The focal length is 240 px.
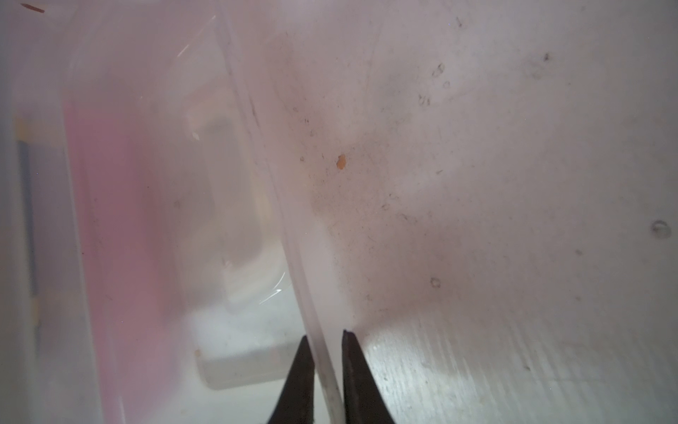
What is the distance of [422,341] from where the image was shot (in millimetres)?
115

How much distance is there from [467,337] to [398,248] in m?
0.047

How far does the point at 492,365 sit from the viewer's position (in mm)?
103

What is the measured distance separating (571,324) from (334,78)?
0.151 m

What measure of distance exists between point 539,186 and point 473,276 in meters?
0.044

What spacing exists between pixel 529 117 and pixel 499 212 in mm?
39

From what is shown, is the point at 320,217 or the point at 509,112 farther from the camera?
the point at 320,217

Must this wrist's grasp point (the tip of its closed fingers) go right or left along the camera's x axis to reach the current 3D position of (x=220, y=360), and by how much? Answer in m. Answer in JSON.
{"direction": "left", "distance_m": 0.071}

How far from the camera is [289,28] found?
0.149m

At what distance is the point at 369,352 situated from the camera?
4.98 inches

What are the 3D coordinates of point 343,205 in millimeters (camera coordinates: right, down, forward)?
(10, -3, 132)

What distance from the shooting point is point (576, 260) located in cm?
9.1

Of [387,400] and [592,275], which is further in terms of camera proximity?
[387,400]

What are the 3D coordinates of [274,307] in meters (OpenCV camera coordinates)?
(-0.032, 0.057, 0.150)

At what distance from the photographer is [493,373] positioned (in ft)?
0.336

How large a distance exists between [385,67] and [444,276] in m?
0.103

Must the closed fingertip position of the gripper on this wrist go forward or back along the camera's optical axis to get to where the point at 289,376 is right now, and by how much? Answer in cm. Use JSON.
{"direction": "back", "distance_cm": 2.5}

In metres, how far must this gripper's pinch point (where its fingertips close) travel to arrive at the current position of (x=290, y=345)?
0.061

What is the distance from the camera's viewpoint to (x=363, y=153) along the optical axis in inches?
5.03

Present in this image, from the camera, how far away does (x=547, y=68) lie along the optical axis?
96 millimetres

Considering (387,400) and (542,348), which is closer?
(542,348)

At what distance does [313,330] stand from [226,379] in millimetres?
76

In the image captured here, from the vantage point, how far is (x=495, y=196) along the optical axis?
0.103 m

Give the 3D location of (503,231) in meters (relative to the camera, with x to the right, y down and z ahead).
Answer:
(0.076, 0.008, 0.101)

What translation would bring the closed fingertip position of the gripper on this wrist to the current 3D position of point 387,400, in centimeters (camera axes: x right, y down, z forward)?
(3.3, 4.1, 2.8)
